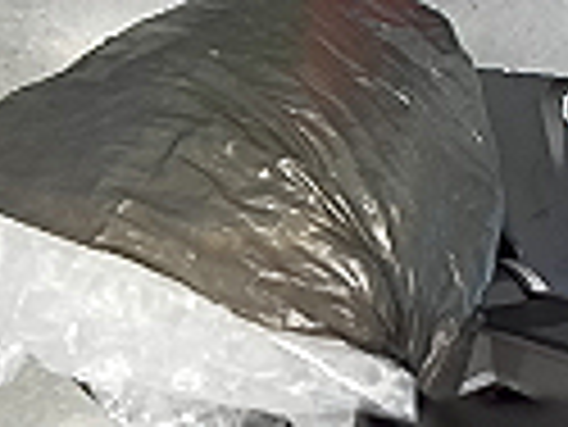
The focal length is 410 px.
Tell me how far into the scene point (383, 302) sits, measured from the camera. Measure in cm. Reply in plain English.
12.9 cm, roughly.
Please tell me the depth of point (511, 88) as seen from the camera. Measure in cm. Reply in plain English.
51.0 cm from the camera.
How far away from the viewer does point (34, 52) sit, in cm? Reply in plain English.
I'd say 67.6 cm.
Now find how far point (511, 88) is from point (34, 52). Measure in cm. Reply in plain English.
That's roughly 70.8 cm.
